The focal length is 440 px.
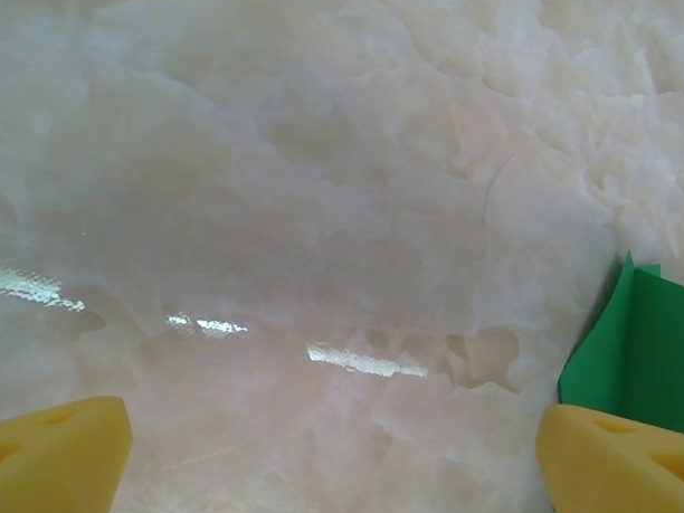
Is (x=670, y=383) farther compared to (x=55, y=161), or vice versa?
(x=670, y=383)

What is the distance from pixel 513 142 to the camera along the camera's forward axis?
0.193 metres

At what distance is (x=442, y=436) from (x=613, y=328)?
0.109 meters

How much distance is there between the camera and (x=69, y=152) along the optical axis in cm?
12.2

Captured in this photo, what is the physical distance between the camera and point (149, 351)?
12.9 cm

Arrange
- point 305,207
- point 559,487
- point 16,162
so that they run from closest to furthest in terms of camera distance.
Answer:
point 559,487, point 16,162, point 305,207

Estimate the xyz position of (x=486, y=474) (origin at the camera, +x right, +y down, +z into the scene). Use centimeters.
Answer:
(6.0, 9.0, 18.1)

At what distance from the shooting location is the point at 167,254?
132 mm

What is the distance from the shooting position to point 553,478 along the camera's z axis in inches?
3.49

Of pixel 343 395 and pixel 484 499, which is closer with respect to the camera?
pixel 343 395

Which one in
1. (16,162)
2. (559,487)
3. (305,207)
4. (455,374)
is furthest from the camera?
(455,374)

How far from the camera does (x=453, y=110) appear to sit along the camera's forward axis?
7.09 inches

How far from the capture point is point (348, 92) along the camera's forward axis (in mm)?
160

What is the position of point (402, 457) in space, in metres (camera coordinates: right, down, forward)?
(0.023, 0.075, 0.164)

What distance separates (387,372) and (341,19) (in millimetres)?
130

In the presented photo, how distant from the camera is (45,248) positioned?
0.118 meters

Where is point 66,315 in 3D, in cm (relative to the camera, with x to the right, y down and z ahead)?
(-7.7, 1.7, 12.0)

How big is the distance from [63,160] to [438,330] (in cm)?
13.9

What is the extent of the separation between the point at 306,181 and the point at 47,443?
10.6cm

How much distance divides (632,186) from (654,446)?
19.7cm

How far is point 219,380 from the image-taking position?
13.7cm

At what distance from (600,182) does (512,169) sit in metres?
0.059

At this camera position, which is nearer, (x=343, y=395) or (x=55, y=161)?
(x=55, y=161)
